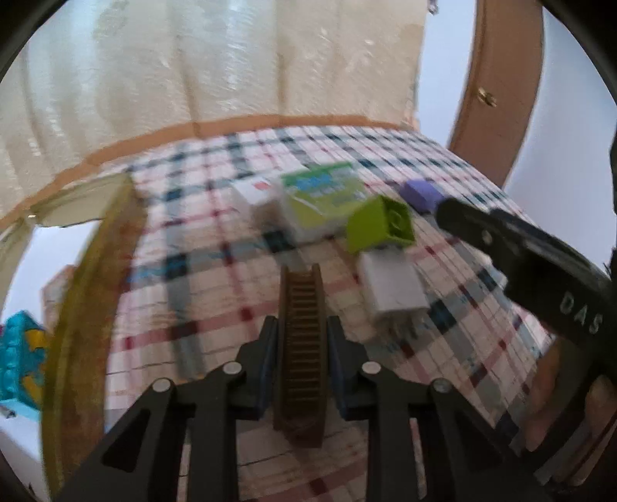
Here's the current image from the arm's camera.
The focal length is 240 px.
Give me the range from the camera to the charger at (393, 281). around 0.140 meters
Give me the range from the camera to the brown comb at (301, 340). around 0.108 meters
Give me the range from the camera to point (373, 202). around 0.145 meters
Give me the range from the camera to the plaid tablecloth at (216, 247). around 0.176 meters
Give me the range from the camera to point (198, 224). around 0.192 meters
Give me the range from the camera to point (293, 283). around 0.132 meters
